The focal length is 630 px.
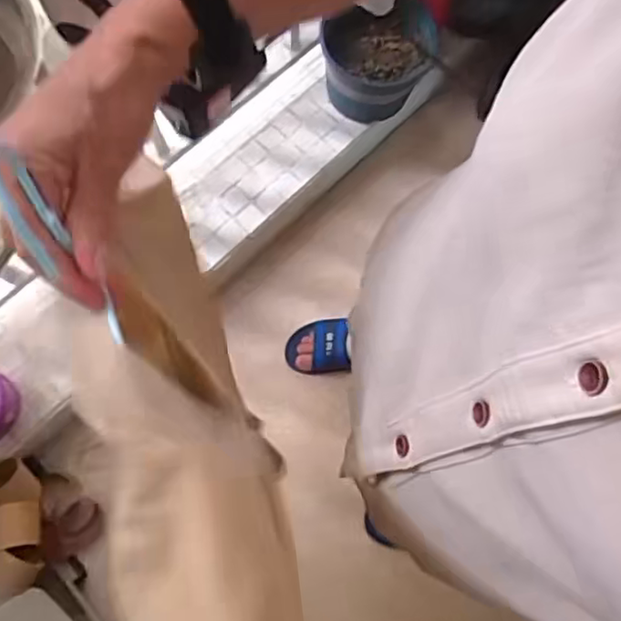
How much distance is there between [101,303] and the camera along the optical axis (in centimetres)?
31.0

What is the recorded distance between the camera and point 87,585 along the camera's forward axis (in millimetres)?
1248

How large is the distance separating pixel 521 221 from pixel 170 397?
0.178 metres

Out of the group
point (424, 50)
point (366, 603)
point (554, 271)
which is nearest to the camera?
point (554, 271)

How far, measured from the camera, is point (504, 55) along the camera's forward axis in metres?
1.602

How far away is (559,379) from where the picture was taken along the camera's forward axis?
0.230 metres

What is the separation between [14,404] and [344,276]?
743 millimetres

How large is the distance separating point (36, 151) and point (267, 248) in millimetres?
1180

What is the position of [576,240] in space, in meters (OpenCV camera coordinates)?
(0.092, -0.025, 0.217)

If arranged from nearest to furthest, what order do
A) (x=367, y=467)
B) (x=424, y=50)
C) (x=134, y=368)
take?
(x=134, y=368) → (x=367, y=467) → (x=424, y=50)

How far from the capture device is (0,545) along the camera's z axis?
108.6 centimetres

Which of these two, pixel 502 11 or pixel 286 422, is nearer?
pixel 286 422

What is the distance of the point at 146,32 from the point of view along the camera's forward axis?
0.282 m

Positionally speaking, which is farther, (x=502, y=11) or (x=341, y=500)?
(x=502, y=11)

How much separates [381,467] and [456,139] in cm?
148.1

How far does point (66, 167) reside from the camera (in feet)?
0.898

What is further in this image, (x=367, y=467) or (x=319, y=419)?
(x=319, y=419)

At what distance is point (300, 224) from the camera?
148.9 cm

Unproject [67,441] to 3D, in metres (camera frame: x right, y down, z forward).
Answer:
(-0.497, 0.259, 1.316)

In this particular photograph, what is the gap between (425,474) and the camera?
0.341m

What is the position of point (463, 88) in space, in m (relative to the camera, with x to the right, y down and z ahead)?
(0.406, -0.592, 1.610)

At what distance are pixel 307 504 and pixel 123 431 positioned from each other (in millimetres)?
1060

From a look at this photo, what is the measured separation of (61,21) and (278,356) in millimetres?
892
